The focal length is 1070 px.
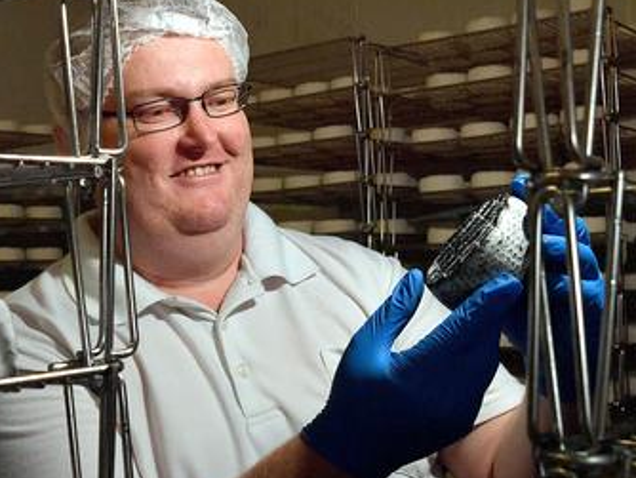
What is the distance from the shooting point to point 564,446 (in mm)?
763

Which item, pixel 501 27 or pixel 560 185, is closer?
pixel 560 185

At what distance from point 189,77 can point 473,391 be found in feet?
2.63

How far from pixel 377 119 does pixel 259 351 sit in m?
2.42

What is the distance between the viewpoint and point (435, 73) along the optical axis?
14.0ft

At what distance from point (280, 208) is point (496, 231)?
3394 mm

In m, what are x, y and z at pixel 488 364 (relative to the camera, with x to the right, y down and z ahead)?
(0.20, 0.15, 1.27)

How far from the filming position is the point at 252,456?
1.69 meters

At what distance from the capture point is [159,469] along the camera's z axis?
1667 millimetres

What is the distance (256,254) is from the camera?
1900 mm

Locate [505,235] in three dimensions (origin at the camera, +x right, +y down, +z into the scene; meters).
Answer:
(0.26, -0.01, 1.50)

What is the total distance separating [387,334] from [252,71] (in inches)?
137

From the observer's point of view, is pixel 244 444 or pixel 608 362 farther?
pixel 244 444

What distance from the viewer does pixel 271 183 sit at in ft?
14.2

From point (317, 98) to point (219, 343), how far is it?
8.26 feet

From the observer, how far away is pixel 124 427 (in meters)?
0.96

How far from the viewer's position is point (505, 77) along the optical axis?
373 cm

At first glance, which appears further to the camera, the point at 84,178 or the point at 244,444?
the point at 244,444

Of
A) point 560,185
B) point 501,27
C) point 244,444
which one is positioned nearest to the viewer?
point 560,185

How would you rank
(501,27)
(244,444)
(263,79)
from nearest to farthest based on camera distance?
(244,444), (501,27), (263,79)

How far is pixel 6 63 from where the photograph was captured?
17.0 feet

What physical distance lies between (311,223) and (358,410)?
2.98 m

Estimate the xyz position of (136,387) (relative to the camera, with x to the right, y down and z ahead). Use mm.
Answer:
(-293, 239, 1718)
